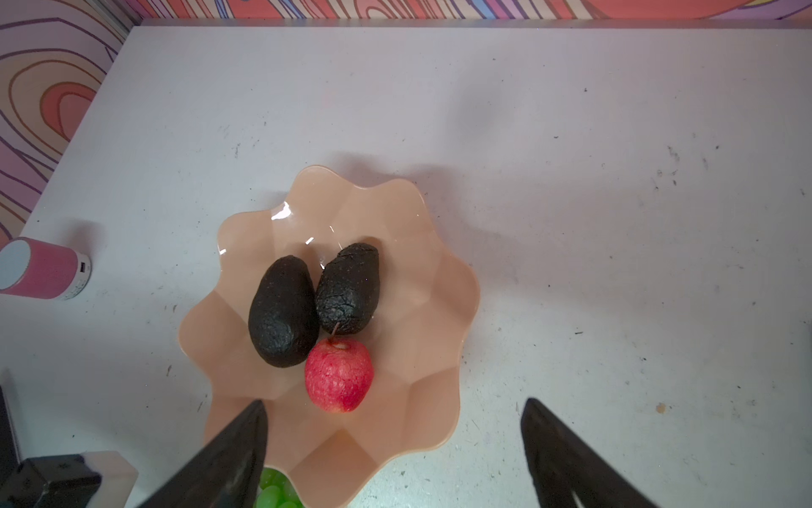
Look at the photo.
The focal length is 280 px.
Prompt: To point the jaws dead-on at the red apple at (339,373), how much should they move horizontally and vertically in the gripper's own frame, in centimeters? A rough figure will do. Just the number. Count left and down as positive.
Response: [4, 10]

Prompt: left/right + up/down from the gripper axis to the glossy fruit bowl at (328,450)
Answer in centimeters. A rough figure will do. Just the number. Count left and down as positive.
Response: [5, 15]

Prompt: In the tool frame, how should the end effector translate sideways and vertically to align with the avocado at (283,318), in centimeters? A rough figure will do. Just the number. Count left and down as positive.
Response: [9, 7]

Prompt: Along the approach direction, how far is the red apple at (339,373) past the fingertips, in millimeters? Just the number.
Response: 104

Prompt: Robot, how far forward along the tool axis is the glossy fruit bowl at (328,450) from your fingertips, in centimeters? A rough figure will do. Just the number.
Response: 8

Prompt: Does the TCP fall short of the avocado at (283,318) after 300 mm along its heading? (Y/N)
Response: N

